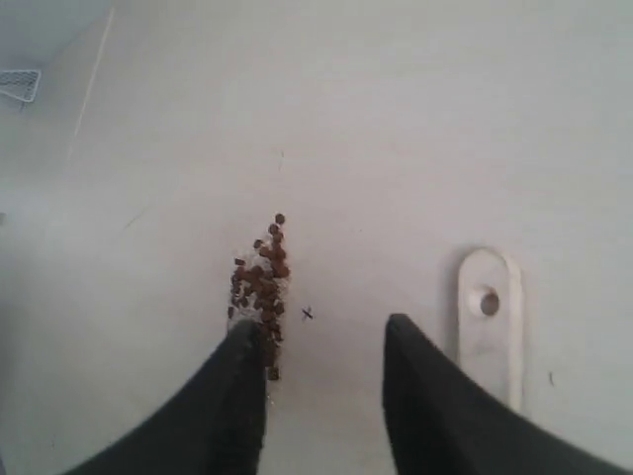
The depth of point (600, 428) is 0.17m.
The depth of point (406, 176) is 0.27m.
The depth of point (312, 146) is 0.33m.
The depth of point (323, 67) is 0.34m.
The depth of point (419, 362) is 0.09m.
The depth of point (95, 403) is 0.48m.
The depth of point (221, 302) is 0.37m.
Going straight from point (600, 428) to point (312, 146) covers 0.23m.
